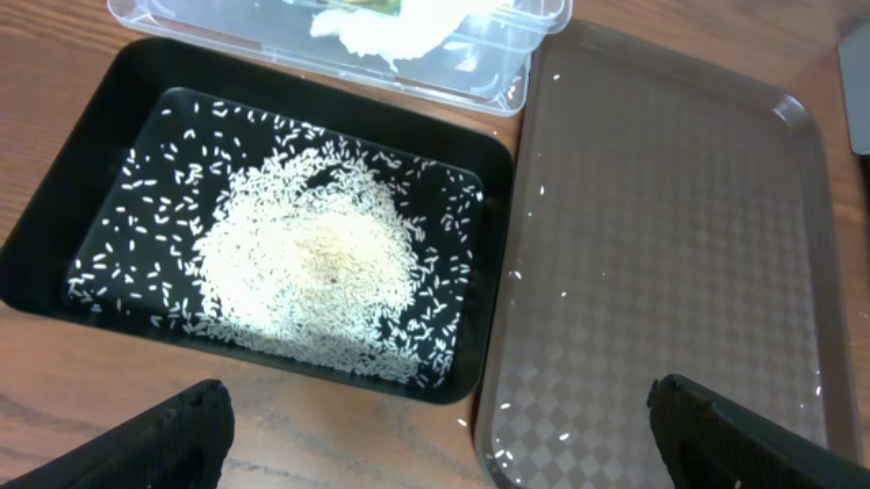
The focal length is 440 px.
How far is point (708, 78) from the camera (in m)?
0.431
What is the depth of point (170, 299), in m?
0.278
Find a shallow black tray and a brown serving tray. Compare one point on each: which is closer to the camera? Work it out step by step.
Shallow black tray: at (158, 65), depth ≈ 30.0 cm
Brown serving tray: at (669, 270), depth ≈ 35.9 cm
Depths: 30.0 < 35.9
Closer to the camera: shallow black tray
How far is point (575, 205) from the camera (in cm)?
36.0
